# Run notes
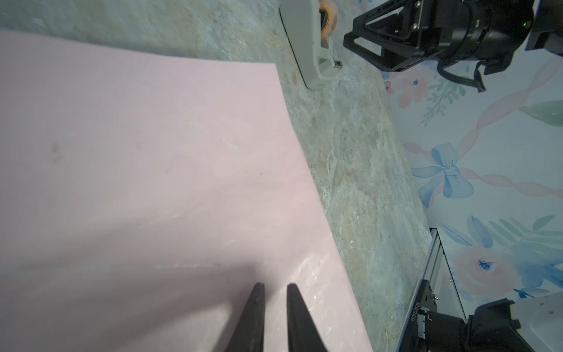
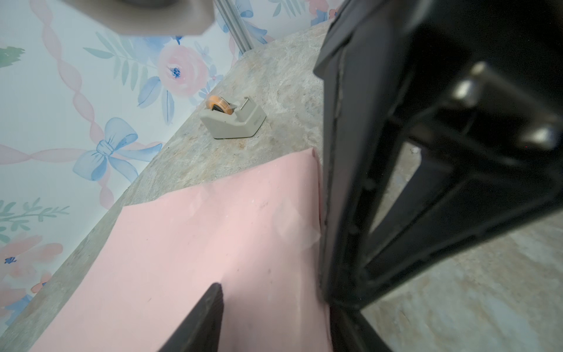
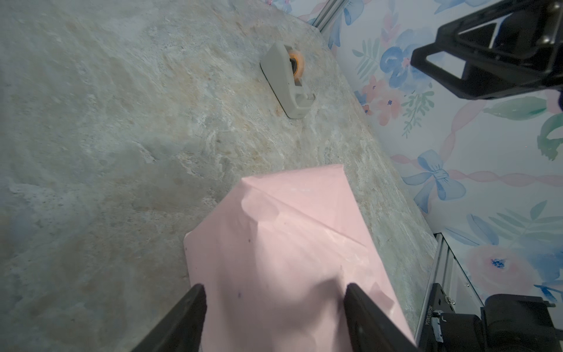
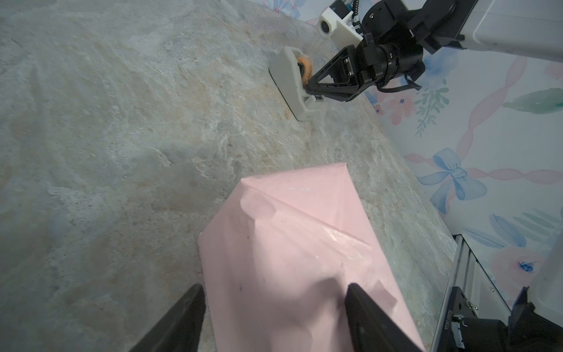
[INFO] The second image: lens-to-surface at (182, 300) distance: 10.9cm
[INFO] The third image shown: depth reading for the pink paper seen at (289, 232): 9.2cm
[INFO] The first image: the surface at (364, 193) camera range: 35.0cm
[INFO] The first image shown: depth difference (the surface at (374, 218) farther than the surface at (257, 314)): 28.3cm
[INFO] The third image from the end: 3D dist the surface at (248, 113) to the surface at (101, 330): 27.8cm
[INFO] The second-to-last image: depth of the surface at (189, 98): 24.7cm
